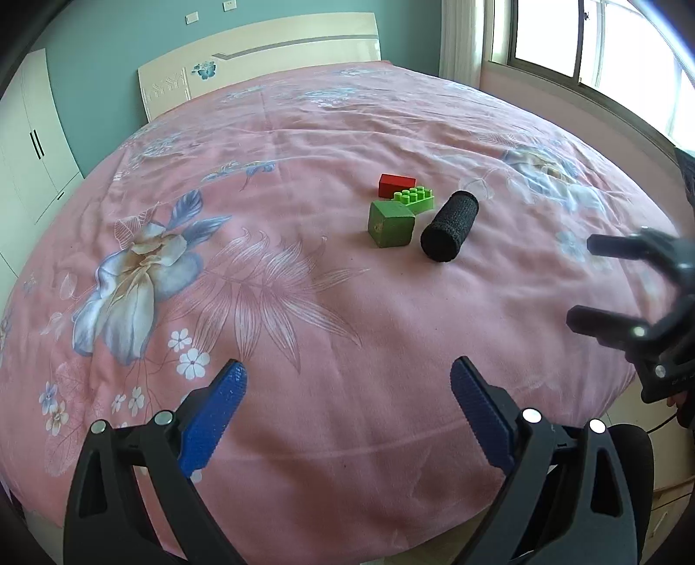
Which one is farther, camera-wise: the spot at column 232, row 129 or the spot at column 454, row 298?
The spot at column 232, row 129.

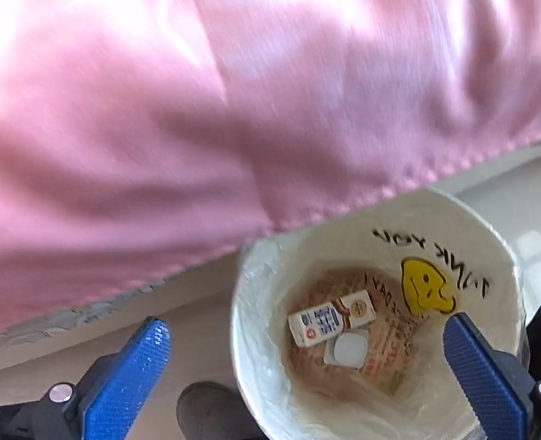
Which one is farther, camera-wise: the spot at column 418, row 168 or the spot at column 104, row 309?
The spot at column 104, row 309.

